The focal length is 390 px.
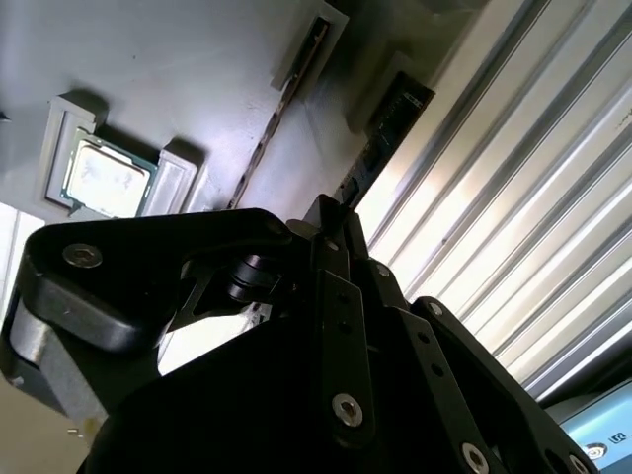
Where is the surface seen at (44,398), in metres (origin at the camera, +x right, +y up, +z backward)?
(-0.053, -0.032, -0.075)

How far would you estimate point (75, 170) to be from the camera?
0.180 meters

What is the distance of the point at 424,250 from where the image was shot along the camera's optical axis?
22.3cm

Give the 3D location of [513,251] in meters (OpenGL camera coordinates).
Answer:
(0.114, -0.009, -0.223)

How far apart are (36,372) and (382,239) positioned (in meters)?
0.173

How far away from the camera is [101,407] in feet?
0.198

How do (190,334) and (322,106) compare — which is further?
(190,334)

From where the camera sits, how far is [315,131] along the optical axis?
0.597 feet

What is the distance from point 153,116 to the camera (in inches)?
7.03

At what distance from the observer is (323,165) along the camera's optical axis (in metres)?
0.190

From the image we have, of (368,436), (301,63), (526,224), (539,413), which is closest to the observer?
(368,436)

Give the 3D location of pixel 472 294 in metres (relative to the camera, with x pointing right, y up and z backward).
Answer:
(0.096, -0.036, -0.238)

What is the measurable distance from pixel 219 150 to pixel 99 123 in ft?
0.179

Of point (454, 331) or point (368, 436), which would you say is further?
point (454, 331)

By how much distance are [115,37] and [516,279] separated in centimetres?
24.3

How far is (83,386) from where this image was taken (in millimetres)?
63

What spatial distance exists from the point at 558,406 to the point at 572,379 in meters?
0.021

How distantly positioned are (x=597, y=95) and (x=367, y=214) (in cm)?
12.1

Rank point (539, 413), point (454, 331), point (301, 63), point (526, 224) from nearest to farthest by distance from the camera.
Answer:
point (539, 413) → point (454, 331) → point (301, 63) → point (526, 224)

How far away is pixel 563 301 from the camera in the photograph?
0.240 meters

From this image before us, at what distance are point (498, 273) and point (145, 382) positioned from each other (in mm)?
213

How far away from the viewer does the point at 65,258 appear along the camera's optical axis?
7.1 cm

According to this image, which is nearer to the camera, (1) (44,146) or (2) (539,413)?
(2) (539,413)
